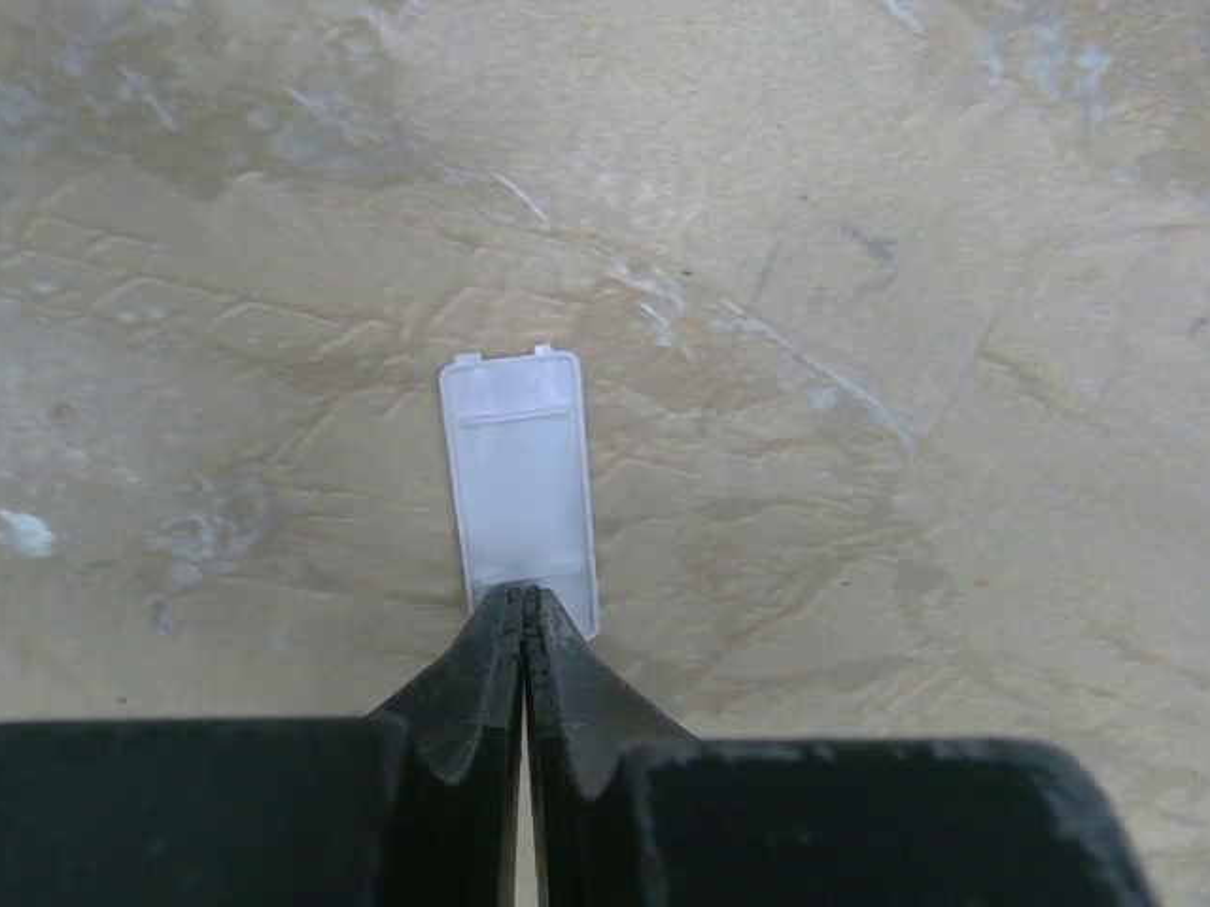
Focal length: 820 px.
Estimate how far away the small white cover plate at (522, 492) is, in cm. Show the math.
Real size ≈ 2.5 cm
Edge pixels: (453, 500), (591, 490)
Size in pixels = √((591 − 453)² + (500 − 490)²) = 138 px
Depth = focal length × real size ÷ size in pixels = 820 × 2.5 ÷ 138 = 14.9 cm
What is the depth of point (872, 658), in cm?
17.1
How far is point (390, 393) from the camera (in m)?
0.140
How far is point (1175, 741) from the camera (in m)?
0.191
